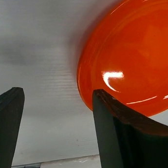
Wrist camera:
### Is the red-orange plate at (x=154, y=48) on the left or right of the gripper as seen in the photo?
Right.

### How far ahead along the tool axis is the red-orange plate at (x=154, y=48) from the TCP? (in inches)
~1.9 in.

